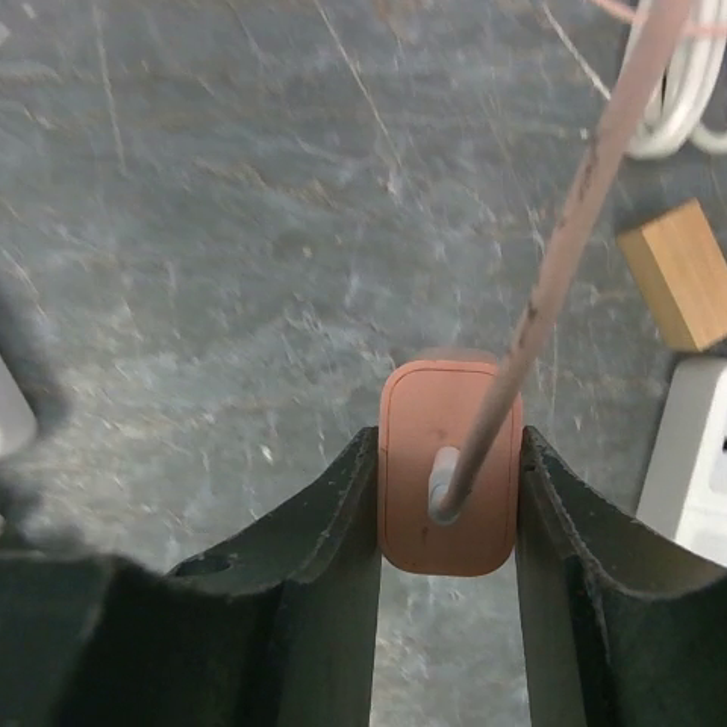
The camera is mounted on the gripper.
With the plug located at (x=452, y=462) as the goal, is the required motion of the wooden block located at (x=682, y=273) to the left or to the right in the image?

left

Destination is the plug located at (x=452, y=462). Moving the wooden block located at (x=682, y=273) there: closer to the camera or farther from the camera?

closer

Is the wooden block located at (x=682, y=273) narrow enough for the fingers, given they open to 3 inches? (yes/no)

yes

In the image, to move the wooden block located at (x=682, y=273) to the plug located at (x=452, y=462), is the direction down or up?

down

